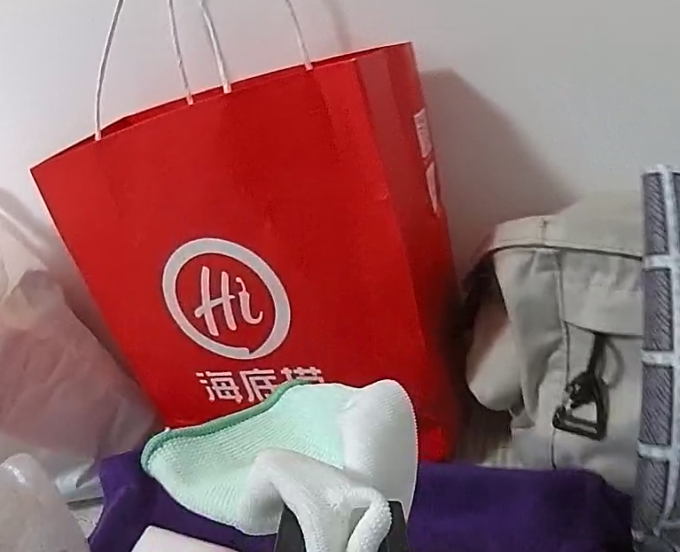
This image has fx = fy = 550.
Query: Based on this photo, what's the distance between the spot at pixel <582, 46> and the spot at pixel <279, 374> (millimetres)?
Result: Straight line: 293 millimeters.
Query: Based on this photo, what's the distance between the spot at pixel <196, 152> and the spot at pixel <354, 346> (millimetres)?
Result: Straight line: 141 millimeters.
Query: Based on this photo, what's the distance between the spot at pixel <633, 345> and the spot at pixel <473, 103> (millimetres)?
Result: Straight line: 189 millimeters.
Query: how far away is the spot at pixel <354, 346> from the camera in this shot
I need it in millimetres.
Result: 313 millimeters, roughly.
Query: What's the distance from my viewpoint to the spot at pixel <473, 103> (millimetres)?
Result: About 351 millimeters from the camera.
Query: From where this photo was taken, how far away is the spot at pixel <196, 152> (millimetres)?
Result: Its depth is about 280 millimeters.
